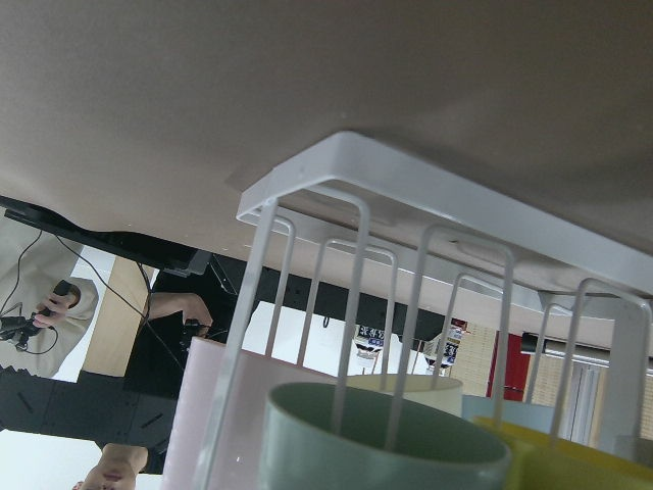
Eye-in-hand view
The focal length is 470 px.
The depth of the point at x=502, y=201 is 15.3cm.
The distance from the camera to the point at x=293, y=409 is 16.0cm.
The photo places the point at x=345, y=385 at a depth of 15.5cm.
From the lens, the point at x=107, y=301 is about 112.2cm away.
